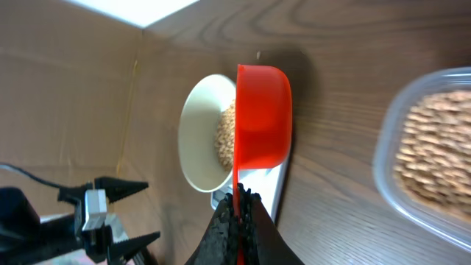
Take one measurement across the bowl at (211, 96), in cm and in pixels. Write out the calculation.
True size ≈ 16.9 cm
Opposite edges: (203, 191), (208, 76)
Apparent size = √((208 − 203)² + (191 − 76)²) = 115 px
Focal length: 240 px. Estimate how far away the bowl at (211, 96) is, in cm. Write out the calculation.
Depth = focal length × true size / apparent size = 240 × 16.9 / 115 = 35.3 cm
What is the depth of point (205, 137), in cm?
42.1
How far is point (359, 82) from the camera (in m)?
0.283
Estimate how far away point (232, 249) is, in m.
0.064
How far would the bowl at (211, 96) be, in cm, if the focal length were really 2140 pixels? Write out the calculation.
Depth = focal length × true size / apparent size = 2140 × 16.9 / 115 = 314.5 cm
